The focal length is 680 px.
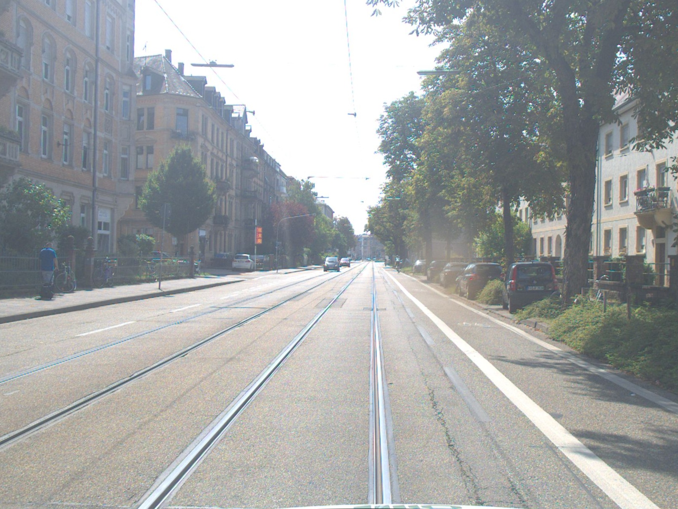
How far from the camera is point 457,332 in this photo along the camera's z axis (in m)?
14.8

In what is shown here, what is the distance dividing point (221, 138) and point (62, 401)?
235ft

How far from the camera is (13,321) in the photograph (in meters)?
16.3

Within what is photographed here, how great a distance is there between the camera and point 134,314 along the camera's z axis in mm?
18347

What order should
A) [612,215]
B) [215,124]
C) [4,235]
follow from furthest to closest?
[215,124] → [612,215] → [4,235]

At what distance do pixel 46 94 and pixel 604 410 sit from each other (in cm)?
3527

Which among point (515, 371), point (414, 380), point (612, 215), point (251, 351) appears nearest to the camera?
point (414, 380)

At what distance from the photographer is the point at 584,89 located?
1532 cm

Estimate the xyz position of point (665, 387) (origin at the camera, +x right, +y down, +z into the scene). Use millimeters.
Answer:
(4289, 1667, 8821)

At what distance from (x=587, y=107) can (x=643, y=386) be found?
8928mm

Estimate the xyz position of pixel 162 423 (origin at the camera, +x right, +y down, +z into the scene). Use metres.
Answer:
(-1.64, 1.50, 6.46)

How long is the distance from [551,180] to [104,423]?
19148 millimetres

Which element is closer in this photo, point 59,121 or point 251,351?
point 251,351

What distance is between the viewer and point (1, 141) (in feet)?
98.2

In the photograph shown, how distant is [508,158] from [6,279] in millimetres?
16726

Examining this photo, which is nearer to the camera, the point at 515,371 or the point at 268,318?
the point at 515,371

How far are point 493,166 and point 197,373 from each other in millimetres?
17754

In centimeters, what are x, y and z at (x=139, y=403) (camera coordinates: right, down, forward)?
(-209, 149, 730)

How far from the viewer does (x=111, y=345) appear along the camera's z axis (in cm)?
1206

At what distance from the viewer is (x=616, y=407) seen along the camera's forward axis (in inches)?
293

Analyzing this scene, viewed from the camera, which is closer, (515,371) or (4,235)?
(515,371)

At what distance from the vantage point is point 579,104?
16187 mm

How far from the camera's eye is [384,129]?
57104 mm
